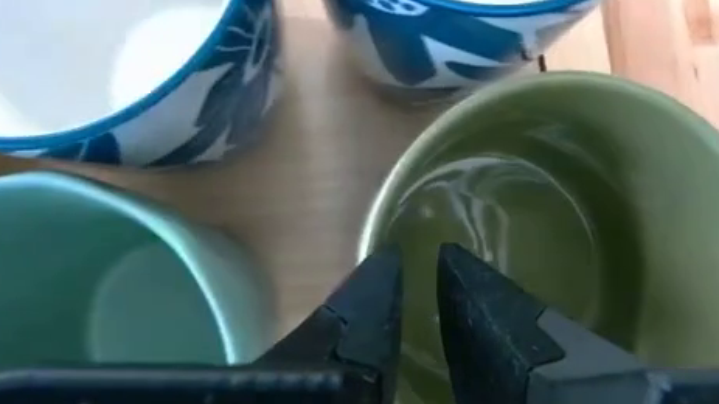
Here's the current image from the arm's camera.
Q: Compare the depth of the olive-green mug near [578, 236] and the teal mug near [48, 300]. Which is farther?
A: The olive-green mug
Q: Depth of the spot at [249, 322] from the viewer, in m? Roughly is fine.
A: Roughly 0.11 meters
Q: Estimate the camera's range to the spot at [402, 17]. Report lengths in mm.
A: Roughly 103 millimeters
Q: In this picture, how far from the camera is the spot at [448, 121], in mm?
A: Roughly 109 millimeters
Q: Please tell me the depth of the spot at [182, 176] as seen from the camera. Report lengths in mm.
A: Roughly 198 millimeters
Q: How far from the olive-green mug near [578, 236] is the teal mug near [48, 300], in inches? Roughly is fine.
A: Roughly 7 inches
